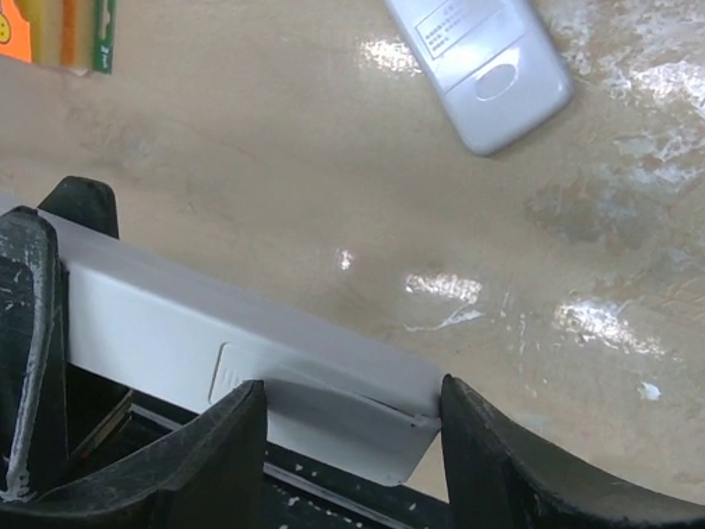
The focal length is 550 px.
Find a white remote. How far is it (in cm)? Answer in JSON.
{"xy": [478, 36], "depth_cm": 24.8}
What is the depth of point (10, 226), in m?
0.13
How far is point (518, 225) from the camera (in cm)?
27.8
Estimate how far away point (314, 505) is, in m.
0.38
